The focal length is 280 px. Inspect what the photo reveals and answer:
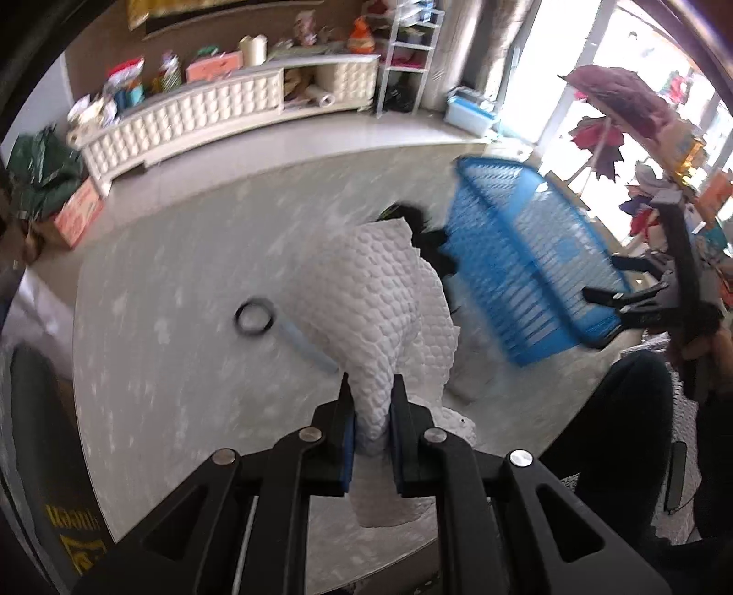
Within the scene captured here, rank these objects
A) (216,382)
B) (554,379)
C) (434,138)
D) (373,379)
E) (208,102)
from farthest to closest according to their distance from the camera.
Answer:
(434,138)
(208,102)
(554,379)
(216,382)
(373,379)

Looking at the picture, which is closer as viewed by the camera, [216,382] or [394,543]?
[394,543]

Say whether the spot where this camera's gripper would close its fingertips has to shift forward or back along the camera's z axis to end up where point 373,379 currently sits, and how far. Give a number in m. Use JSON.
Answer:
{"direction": "back", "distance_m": 0.035}

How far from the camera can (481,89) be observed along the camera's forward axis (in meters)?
1.485

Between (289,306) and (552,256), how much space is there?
0.408 metres

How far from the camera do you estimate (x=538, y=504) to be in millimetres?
46

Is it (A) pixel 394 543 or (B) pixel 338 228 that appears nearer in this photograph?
(A) pixel 394 543

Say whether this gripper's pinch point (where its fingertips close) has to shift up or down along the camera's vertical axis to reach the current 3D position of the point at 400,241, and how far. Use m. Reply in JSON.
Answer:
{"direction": "up", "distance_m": 0.063}

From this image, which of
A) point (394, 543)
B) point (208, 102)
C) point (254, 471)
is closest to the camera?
point (254, 471)

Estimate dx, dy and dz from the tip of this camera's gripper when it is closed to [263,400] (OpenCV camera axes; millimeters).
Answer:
(-108, 60, 128)

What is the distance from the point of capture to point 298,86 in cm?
132.0

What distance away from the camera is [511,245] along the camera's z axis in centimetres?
25.4

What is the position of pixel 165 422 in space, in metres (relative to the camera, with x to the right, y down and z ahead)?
(-0.220, 0.124, 0.223)

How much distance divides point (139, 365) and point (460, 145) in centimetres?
76.7

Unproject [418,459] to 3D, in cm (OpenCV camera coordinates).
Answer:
(1.4, 4.4, 7.1)

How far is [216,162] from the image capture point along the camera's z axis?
3.642 ft

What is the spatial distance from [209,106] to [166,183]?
456 millimetres

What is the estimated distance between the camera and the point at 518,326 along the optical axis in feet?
0.947

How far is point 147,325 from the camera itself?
26.9 centimetres

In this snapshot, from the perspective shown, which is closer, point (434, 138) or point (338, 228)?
point (338, 228)

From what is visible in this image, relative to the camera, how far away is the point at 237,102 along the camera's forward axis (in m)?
1.057

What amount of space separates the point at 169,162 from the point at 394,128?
1339mm

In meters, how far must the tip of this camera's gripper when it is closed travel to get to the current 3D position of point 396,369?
0.015

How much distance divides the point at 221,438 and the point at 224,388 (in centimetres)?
5.3

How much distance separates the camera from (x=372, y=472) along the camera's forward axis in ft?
0.318

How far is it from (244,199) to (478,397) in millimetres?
435

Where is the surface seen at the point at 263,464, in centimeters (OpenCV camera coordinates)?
(-3.1, 4.6, 6.9)
